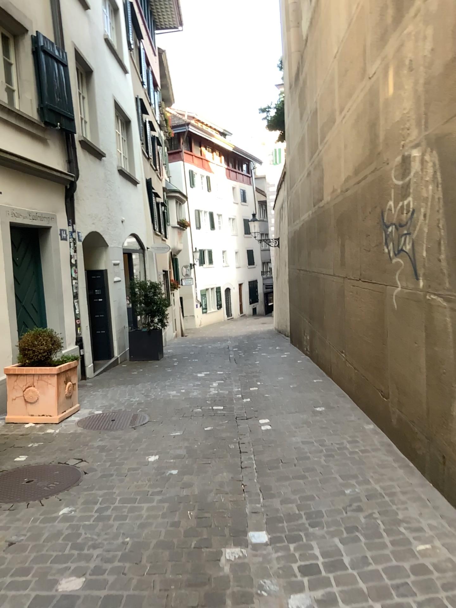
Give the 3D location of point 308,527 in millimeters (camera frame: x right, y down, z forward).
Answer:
(426, 1197, 2648)

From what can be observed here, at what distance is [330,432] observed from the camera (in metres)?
4.19

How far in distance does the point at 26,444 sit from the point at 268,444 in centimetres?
204

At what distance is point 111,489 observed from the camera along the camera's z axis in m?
3.27

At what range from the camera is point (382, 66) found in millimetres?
3695

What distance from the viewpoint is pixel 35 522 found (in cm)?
284

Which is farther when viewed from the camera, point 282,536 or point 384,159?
point 384,159

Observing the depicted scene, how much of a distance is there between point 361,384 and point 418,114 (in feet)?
8.68

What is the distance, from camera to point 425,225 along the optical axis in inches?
116

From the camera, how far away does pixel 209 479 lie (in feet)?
11.0

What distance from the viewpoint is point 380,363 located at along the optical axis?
13.4ft

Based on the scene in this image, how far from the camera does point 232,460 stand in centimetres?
369

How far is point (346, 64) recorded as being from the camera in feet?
16.1

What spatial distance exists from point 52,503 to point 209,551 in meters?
1.15

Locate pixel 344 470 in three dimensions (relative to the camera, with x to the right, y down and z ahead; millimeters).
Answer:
(776, 1143, 3363)

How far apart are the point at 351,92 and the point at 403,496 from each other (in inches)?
140

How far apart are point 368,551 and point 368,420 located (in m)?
2.17

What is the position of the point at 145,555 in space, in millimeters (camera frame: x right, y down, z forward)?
(-394, 1241, 2443)

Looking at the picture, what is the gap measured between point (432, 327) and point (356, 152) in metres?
2.30
